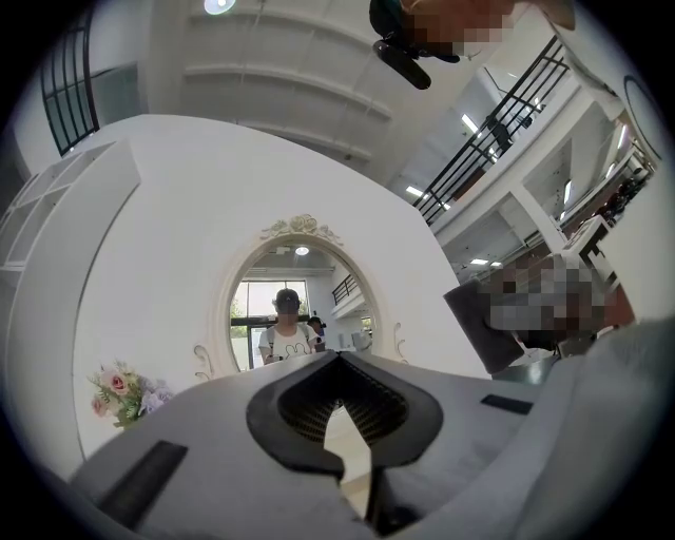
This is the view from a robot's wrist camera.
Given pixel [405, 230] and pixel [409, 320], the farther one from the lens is pixel [405, 230].
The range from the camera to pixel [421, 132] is 292 centimeters.
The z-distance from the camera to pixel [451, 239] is 268 centimeters.
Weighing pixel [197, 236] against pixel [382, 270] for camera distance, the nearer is pixel [197, 236].
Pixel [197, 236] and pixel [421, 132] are 488 centimeters apart.
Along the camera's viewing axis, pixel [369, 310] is 57 centimeters out.
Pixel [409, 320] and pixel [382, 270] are 23 centimeters apart.
